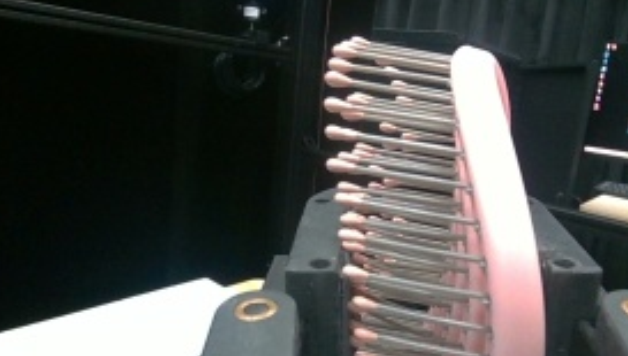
viewer distance to the point at <251, 63>	152 centimetres.
depth at the point at <511, 324>	7 centimetres.
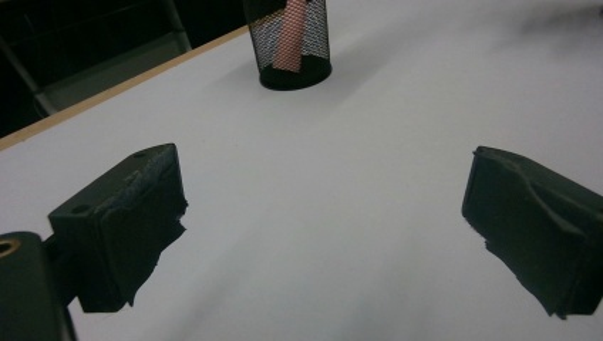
viewer distance to the point at <532, 74>	28 centimetres.
depth at the point at <226, 110>	32 centimetres.
